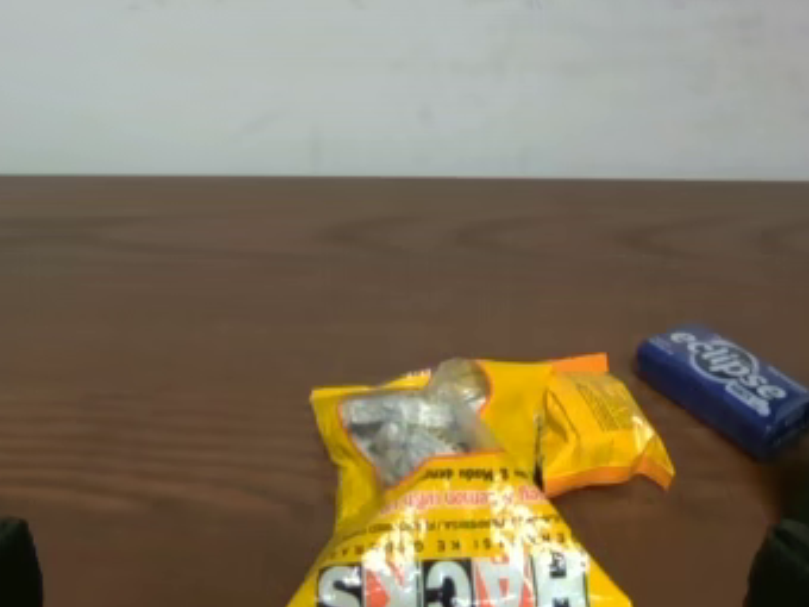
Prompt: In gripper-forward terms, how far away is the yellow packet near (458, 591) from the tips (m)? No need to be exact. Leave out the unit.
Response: 0.11

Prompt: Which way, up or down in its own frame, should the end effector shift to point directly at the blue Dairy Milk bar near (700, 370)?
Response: down

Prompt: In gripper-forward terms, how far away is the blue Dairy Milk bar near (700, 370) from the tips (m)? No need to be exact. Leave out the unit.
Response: 0.23

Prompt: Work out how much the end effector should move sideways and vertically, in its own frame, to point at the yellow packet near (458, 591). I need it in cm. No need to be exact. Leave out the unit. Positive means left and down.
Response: [-2, 12]

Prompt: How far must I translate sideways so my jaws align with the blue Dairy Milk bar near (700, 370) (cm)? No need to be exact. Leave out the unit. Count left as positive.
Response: -15

